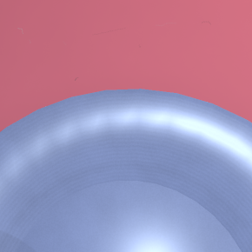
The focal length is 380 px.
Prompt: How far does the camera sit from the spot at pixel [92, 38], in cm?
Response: Roughly 24.9 cm

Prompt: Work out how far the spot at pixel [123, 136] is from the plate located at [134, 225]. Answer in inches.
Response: Roughly 1.9 in

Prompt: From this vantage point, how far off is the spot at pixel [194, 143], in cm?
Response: Roughly 20.8 cm

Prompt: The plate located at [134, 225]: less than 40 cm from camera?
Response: Yes

